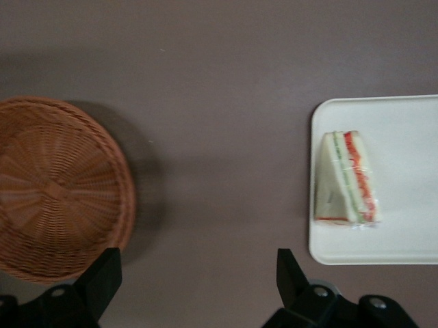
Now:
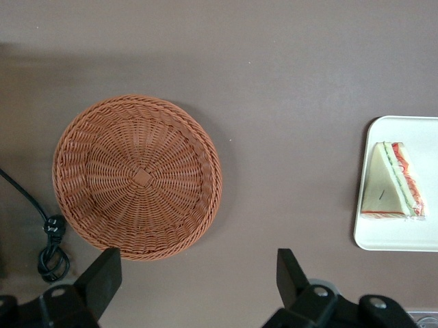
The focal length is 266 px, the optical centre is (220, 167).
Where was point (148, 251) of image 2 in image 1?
[65, 274]
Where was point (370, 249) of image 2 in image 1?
[331, 263]
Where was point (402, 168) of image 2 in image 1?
[352, 162]
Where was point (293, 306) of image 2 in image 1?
on the gripper
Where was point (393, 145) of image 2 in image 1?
[346, 134]
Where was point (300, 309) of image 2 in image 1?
on the gripper
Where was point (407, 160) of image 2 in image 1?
[360, 151]
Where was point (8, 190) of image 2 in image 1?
out of view
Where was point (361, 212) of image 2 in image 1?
[315, 218]
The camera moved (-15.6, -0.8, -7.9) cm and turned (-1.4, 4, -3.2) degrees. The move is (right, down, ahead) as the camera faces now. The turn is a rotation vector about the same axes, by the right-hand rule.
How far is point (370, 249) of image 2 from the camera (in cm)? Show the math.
In image 1: (331, 263)
Lens distortion: small
Corrected for the turn = (331, 263) rotated by (1.4, -4, 3.2) degrees = (304, 259)
Parallax in x = 304 - 370 = -66 px
Pixels from centre = 304 - 220 = 84 px
Depth = (focal length × move right - pixels from centre × move ahead) / parallax = (266 × (-15.6) - 84 × (-7.9)) / (-66) = (-4149.6 - (-663.6)) / (-66) = -3486 / (-66) = 52.8 cm
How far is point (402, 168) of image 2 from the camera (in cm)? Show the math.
In image 1: (352, 162)
Lens distortion: small
Corrected for the turn = (352, 162) rotated by (1.4, -4, 3.2) degrees = (330, 162)
Parallax in x = 330 - 402 = -72 px
Pixels from centre = 330 - 220 = 110 px
Depth = (focal length × move right - pixels from centre × move ahead) / parallax = (266 × (-15.6) - 110 × (-7.9)) / (-72) = (-4149.6 - (-869)) / (-72) = -3280.6 / (-72) = 45.6 cm
